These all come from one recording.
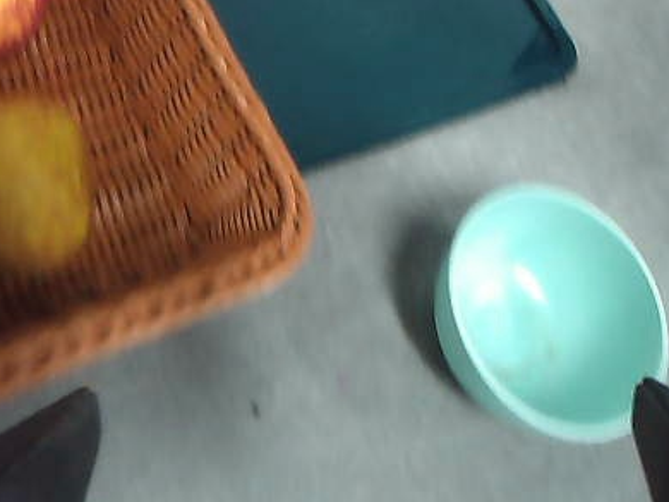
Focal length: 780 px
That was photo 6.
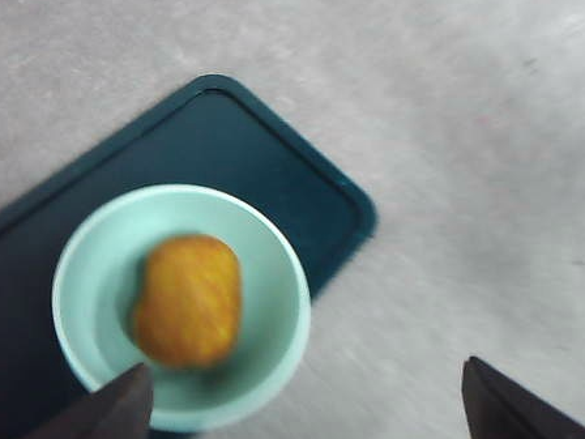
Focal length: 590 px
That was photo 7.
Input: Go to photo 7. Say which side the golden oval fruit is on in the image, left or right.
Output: left
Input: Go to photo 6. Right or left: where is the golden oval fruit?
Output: left
